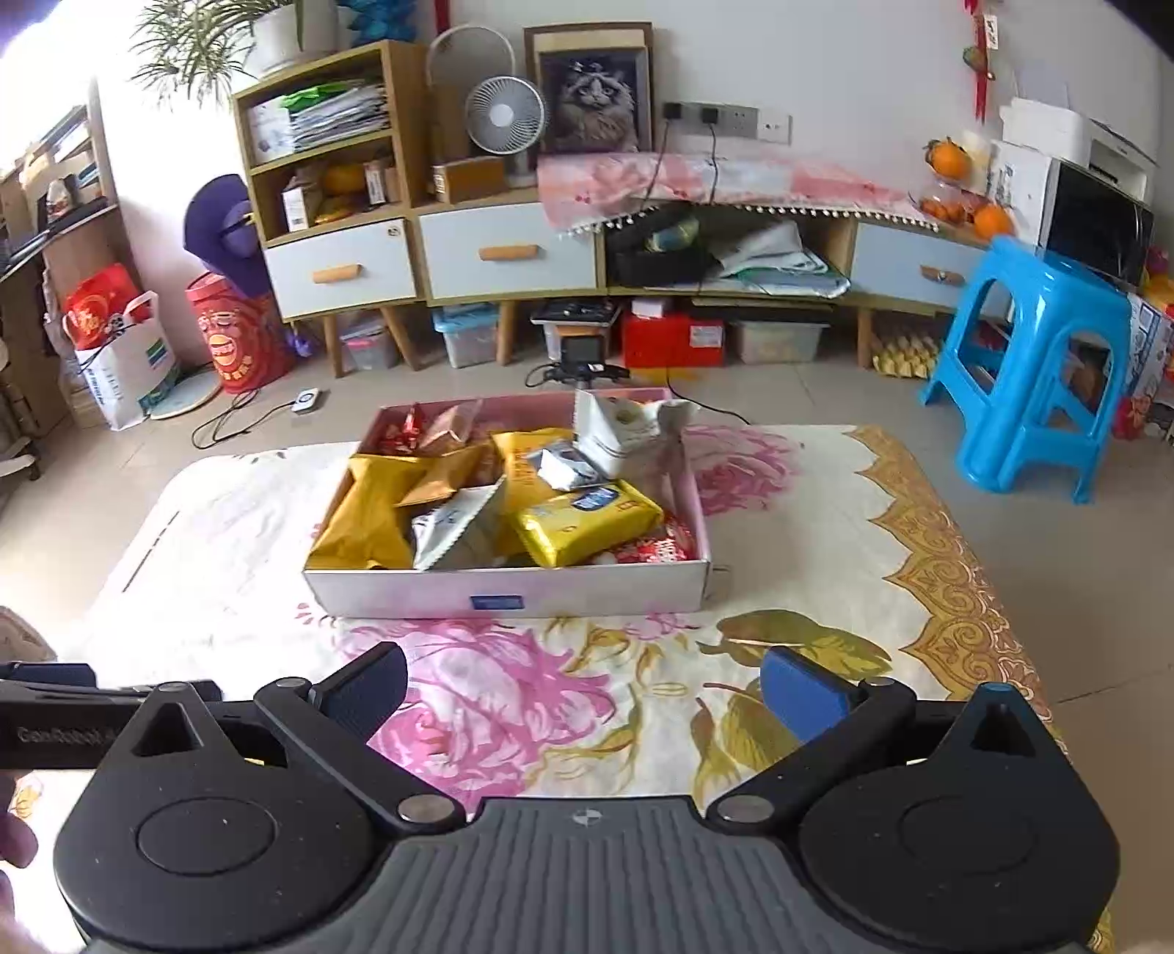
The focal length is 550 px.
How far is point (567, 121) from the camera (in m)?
1.035
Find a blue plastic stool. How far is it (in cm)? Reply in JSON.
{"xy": [1043, 368], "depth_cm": 71.1}
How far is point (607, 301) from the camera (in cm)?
114.7
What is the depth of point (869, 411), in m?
1.079
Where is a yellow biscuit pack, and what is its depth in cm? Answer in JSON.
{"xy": [588, 518], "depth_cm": 32.3}
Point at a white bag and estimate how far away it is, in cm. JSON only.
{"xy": [624, 430], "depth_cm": 35.0}
